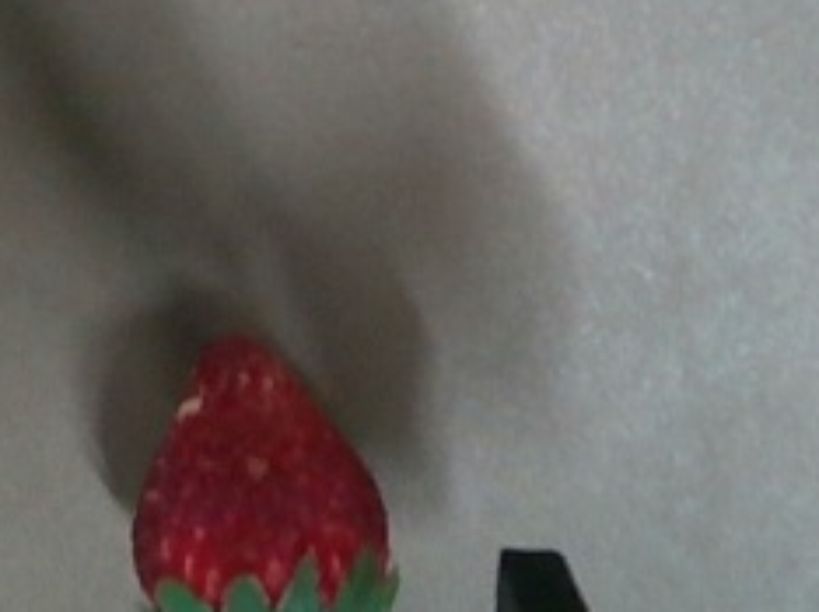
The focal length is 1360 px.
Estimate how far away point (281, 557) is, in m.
0.147
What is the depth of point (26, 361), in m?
0.167
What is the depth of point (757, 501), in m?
0.174
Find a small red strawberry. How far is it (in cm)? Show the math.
Location: (260, 505)
Opposite edges: (129, 524), (374, 483)
Apparent span = √((374 − 129)² + (524 − 483)²) = 248 px
Physical span ≈ 2.8 cm
Depth = focal length × physical span ÷ apparent span = 1360 × 2.8 ÷ 248 = 15.4 cm
